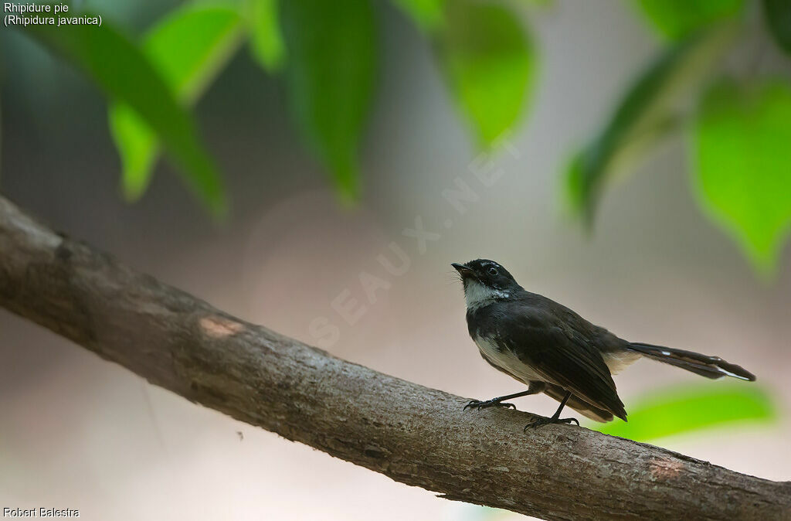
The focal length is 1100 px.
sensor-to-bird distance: 523 millimeters
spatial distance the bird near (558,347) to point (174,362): 182 millimeters
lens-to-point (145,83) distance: 415 millimeters
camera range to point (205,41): 480 millimeters
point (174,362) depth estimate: 518 millimeters
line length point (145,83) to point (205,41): 72 millimeters
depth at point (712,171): 487 millimeters
